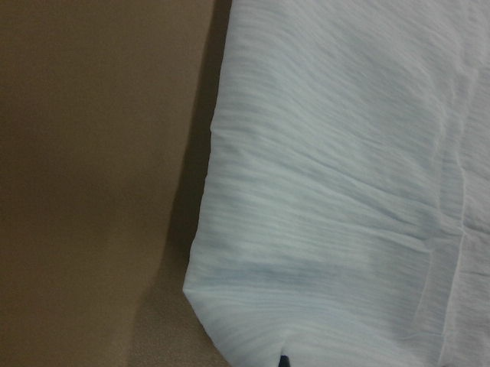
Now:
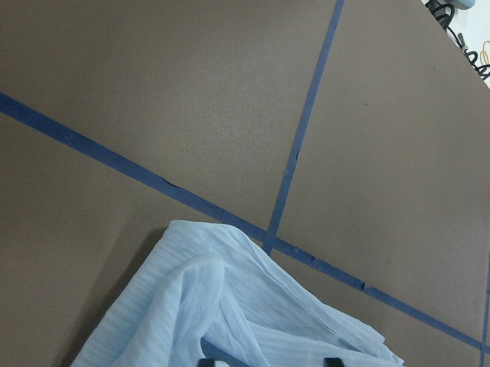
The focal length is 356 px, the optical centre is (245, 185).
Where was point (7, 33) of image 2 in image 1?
out of view
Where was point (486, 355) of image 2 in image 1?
out of view
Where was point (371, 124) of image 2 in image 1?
out of view
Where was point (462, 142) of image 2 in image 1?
out of view
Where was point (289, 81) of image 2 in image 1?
out of view
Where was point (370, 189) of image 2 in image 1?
out of view
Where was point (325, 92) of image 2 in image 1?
out of view
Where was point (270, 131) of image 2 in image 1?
out of view
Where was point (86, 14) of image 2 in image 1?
out of view
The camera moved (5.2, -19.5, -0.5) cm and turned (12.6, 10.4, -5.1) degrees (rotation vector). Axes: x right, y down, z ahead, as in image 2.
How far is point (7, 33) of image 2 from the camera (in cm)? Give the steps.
Same point in image 1: out of view, so can't triangulate
Estimated depth ≈ 20.2 cm
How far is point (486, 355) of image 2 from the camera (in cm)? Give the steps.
Same point in image 1: out of view, so can't triangulate
Estimated depth ≈ 47.2 cm
